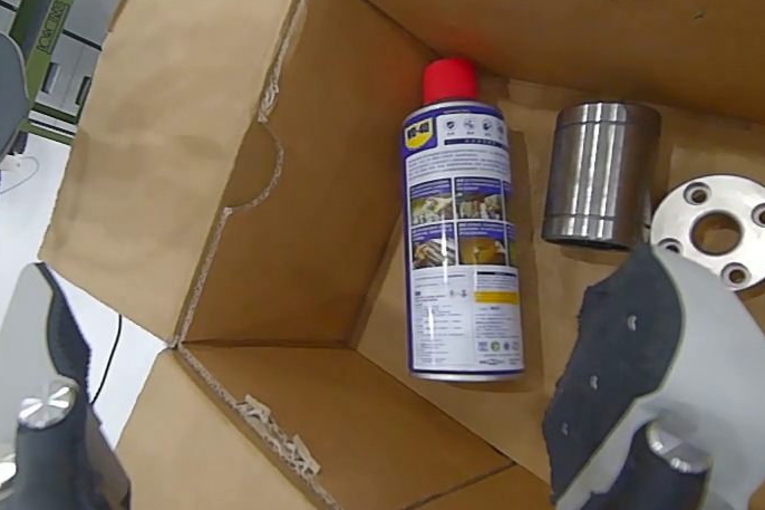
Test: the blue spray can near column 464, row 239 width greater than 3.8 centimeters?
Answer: yes
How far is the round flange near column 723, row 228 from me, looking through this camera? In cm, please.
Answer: Somewhere near 25.7 centimeters.
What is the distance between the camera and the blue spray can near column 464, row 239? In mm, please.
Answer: Depth: 289 millimeters.
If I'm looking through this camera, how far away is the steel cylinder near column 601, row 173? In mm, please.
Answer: Maybe 263 millimeters.
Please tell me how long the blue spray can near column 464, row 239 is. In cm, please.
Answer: 18.9 centimeters end to end.
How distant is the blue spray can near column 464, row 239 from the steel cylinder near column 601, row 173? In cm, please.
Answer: Around 7.7 centimeters, point to point.
